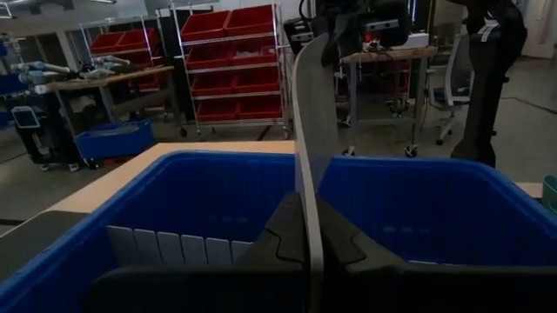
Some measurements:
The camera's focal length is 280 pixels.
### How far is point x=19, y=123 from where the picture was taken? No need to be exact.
I'd say 10 feet.

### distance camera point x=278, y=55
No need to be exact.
It's about 11 feet away.

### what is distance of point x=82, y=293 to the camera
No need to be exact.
Maybe 1 foot.

